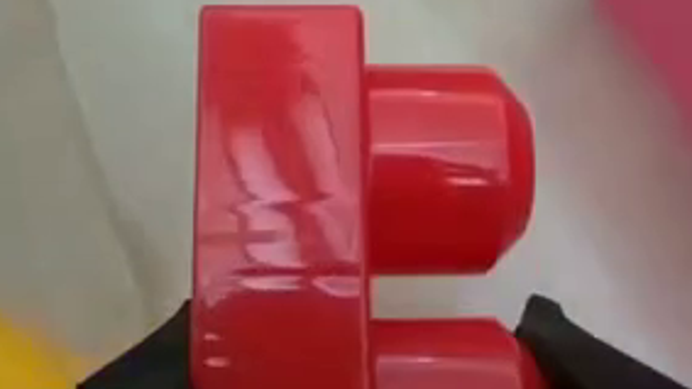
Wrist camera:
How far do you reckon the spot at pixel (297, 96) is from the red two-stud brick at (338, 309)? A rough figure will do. It's about 2 centimeters.
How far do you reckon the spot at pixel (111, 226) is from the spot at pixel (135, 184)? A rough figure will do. It's about 1 centimeter.
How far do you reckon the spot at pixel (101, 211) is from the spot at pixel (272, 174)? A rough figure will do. It's about 12 centimeters.
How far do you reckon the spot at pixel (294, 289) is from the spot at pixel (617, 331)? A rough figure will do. It's about 12 centimeters.
